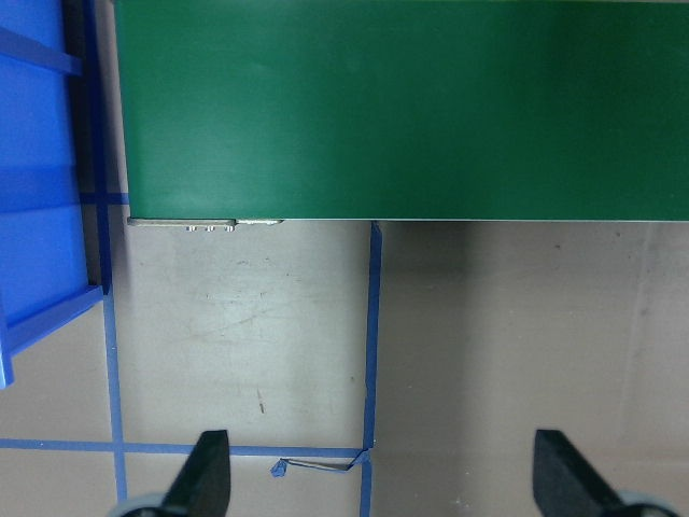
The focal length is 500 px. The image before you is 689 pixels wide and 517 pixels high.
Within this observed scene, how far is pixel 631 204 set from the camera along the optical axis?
377 mm

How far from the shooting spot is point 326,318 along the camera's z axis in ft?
1.532

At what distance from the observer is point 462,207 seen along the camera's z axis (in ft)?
1.235

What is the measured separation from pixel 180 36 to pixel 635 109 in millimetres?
327

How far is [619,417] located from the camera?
1.606 feet

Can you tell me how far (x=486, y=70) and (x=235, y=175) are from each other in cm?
19.6

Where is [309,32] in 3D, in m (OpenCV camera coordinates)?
(-0.031, -0.158, 0.351)

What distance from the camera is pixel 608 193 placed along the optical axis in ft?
1.229

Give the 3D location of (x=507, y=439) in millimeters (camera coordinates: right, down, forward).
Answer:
(152, 178, 495)

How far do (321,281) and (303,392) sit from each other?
4.42 inches

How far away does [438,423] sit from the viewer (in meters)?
0.491

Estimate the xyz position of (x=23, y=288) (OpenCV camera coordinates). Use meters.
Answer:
(-0.239, 0.021, 0.363)

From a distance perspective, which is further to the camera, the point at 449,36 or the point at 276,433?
the point at 276,433

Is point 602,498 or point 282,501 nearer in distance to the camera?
point 602,498

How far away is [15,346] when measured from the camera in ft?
1.117

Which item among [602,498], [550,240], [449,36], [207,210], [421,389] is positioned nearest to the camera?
[602,498]

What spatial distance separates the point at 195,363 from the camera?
0.478 meters

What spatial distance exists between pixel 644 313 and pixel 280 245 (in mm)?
341

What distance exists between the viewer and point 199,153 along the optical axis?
369mm

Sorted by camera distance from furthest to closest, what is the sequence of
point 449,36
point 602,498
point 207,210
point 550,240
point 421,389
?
point 421,389 → point 550,240 → point 207,210 → point 449,36 → point 602,498

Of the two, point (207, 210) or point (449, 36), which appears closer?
point (449, 36)

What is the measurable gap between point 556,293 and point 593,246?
0.175 ft

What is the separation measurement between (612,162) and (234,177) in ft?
0.914
